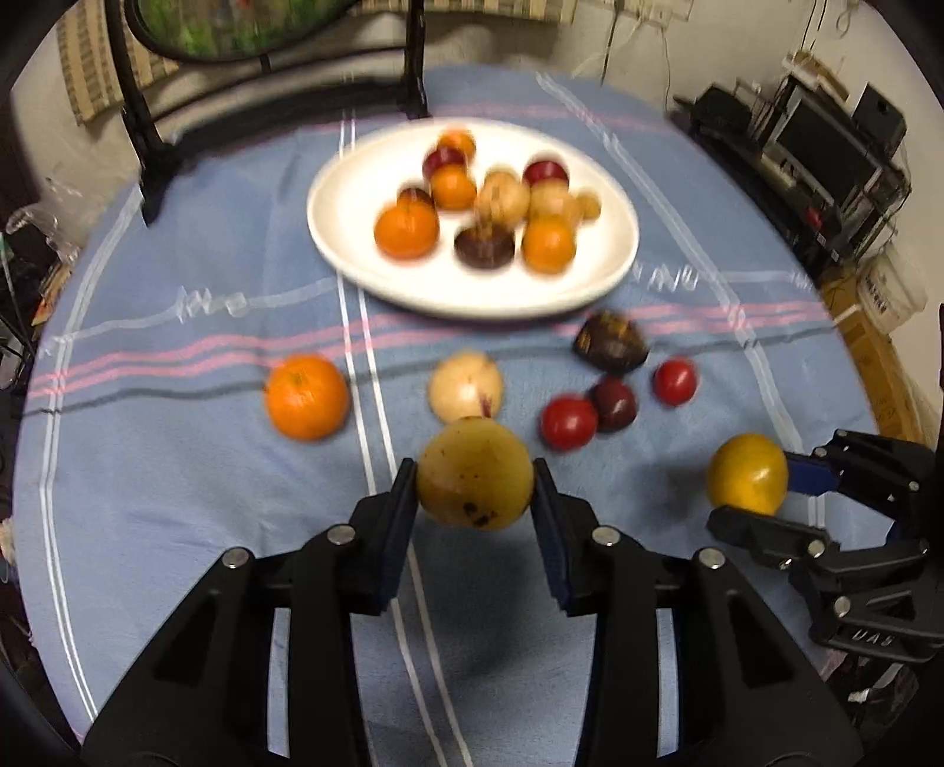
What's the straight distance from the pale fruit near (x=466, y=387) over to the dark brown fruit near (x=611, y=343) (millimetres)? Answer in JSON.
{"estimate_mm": 95}

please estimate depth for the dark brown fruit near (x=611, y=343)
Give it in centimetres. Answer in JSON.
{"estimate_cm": 20.8}

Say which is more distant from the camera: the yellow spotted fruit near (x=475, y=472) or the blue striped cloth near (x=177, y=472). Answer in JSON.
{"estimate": "blue striped cloth"}

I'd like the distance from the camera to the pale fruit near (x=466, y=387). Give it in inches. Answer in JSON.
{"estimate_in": 7.1}

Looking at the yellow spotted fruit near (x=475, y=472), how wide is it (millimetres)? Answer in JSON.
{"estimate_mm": 35}

